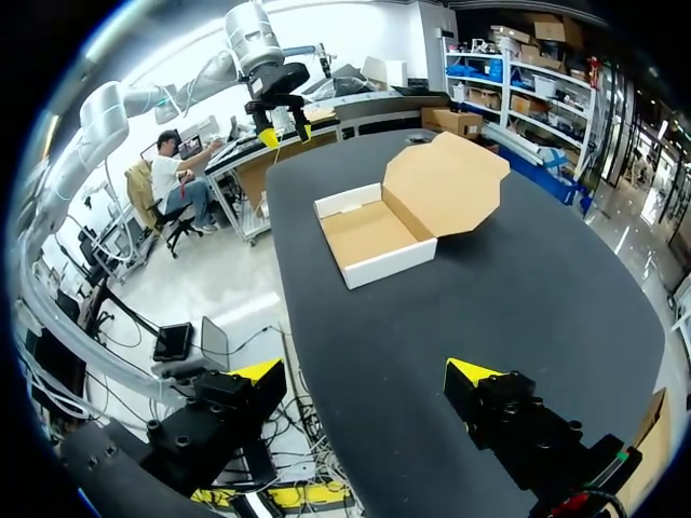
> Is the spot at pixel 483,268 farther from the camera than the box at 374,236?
no
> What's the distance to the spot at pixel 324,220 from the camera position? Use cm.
approx. 44.4 cm
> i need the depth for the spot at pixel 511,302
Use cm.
approx. 27.7 cm
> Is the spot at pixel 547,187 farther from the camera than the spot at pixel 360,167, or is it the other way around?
the spot at pixel 547,187
